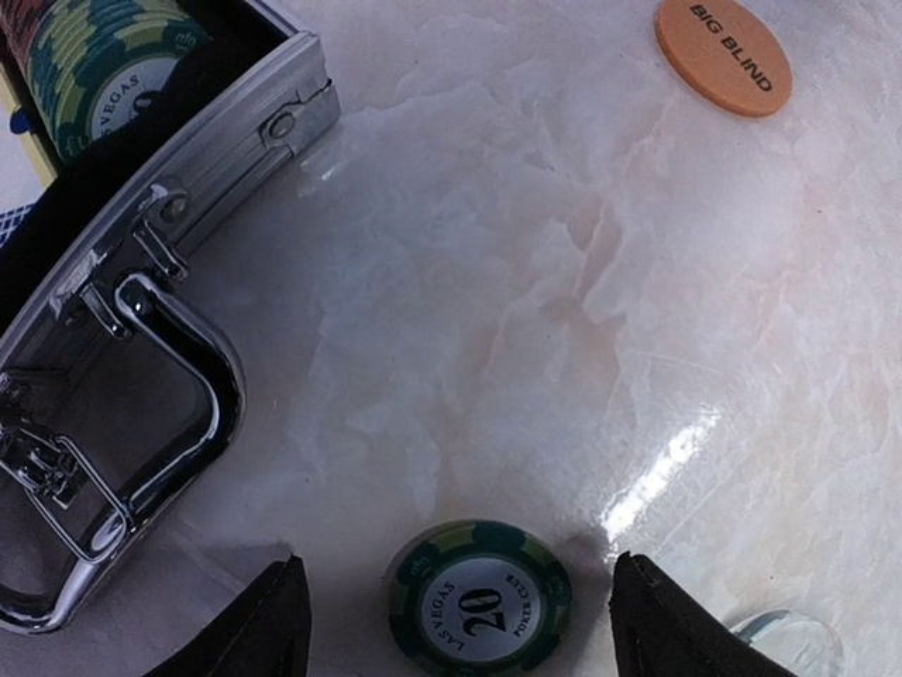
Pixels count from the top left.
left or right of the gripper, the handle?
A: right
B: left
B
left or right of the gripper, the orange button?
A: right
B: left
A
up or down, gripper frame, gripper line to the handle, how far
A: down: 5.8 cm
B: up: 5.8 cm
B
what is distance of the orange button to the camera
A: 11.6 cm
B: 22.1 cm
A
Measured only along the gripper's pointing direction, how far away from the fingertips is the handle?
0.8 cm
